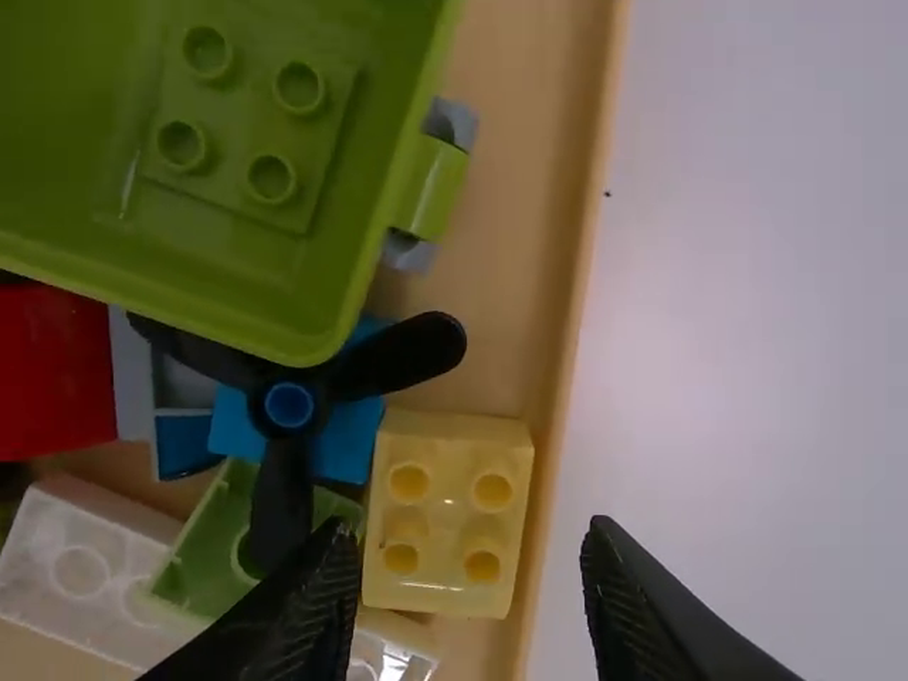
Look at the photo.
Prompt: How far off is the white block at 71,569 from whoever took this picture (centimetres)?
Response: Depth: 11.9 cm.

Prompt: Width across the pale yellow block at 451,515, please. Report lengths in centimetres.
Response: 3.3 cm, roughly.

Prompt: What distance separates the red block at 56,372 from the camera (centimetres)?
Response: 10.3 cm or so.

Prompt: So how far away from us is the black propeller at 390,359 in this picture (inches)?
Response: I'd say 3.9 in.

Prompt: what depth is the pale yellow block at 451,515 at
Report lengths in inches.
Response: About 4.5 in from the camera.

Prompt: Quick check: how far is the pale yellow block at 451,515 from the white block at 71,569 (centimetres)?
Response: Roughly 8.4 cm.

